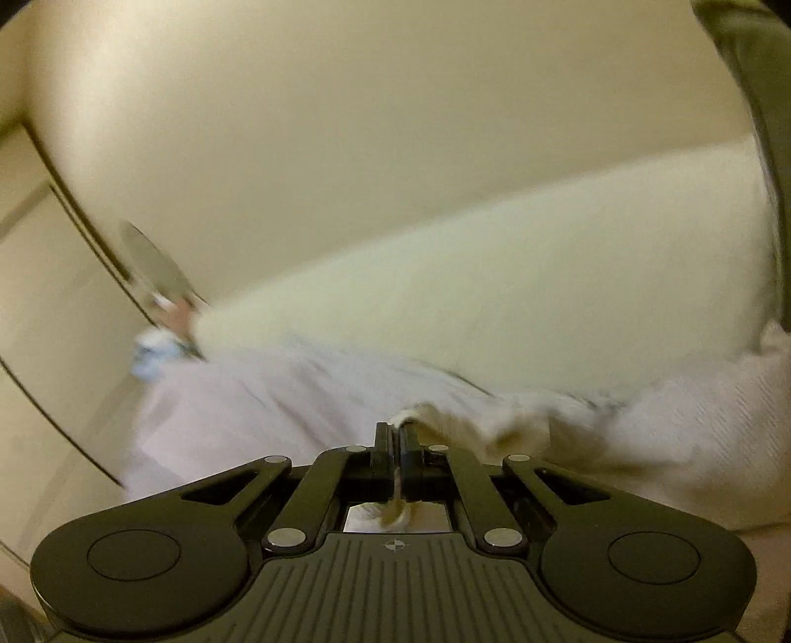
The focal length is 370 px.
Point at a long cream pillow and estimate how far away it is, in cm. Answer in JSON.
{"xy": [605, 280], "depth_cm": 29.2}
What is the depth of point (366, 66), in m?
0.340
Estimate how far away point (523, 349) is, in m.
0.365
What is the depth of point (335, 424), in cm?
51.3
